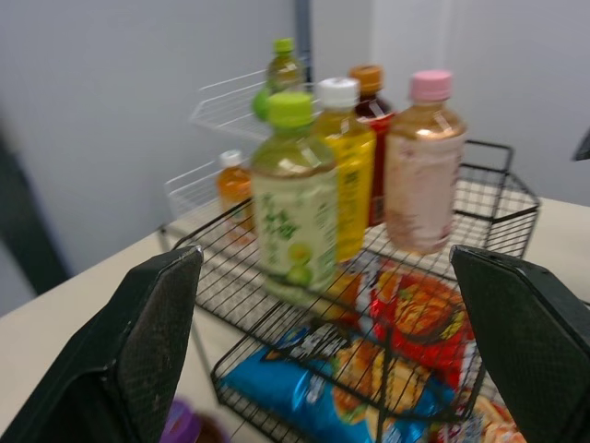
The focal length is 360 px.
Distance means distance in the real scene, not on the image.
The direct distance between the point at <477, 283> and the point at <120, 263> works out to 23.1 inches.
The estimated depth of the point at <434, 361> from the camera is 12.3 inches.
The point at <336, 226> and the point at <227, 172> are 12.2 inches apart.
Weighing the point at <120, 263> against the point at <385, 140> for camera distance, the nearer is the point at <385, 140>.
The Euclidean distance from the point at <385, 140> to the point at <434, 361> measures 7.7 inches.
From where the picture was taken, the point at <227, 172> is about 21.6 inches away.
